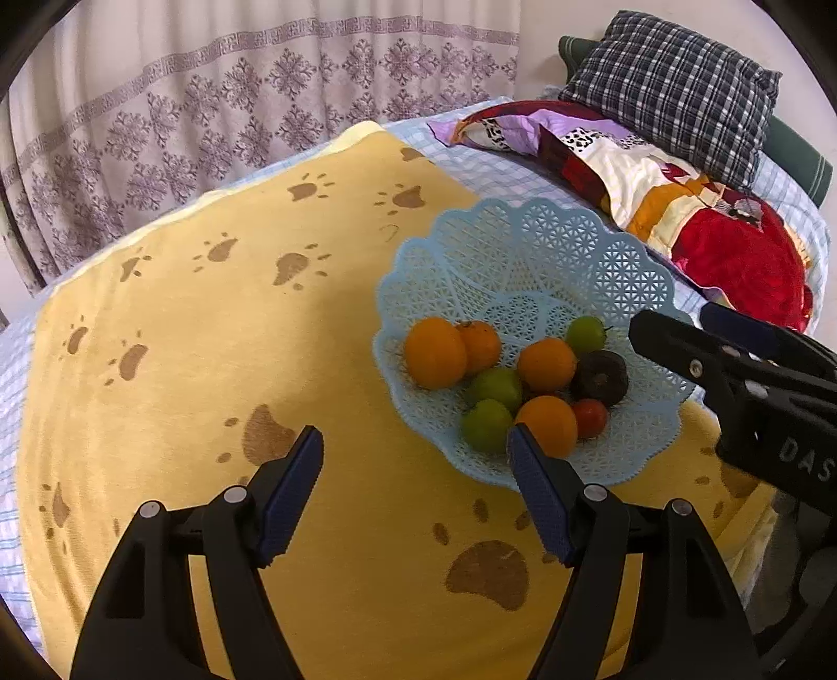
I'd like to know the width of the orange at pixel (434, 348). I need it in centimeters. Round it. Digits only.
3
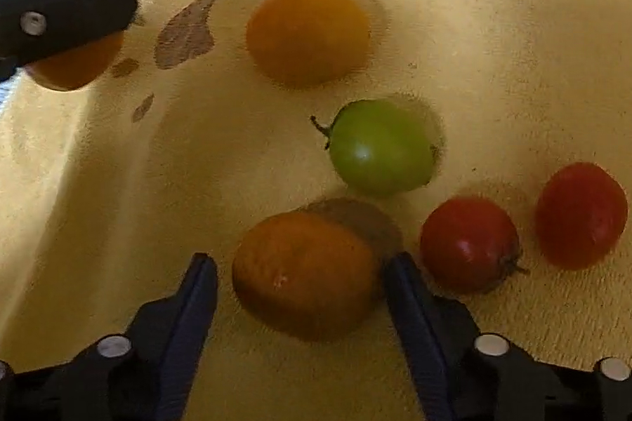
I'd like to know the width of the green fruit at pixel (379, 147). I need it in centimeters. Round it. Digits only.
3
